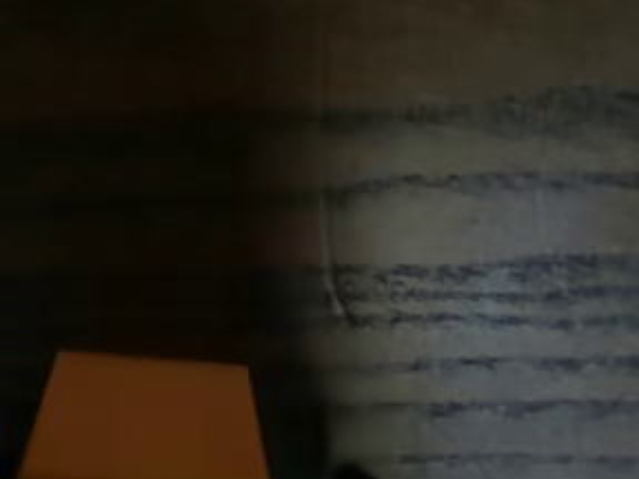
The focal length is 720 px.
Operator: Is the spot at pixel <327, 287> nearer to the camera than the orange cube at pixel <143, 477>, or the other way round?
Robot: orange cube at pixel <143, 477>
Operator: Could you estimate how far the spot at pixel <469, 260> is from the camera (millimetres)? No need to be exact.
Robot: 98
Operator: Work out how far the spot at pixel <469, 260> is from the orange cube at pixel <143, 477>. (in millimetres) No need to be exact.
Robot: 49
Operator: How far is the spot at pixel <41, 471> from me, looking through this camera (millimetres)? No need to be exact.
Robot: 71
Operator: Say the depth of the spot at pixel <584, 398>. (in millimetres) No need to be exact.
Robot: 108
Operator: Depth estimate for the spot at pixel <236, 111>, please. (in millimetres) No need to be exact.
Robot: 86
Operator: If I'm looking through this camera, how far away is the spot at pixel <54, 289> (millimetres)? No need to be exact.
Robot: 88
Operator: What depth does the camera see the spot at pixel <107, 364> at (millimetres)? No need to be exact.
Robot: 91
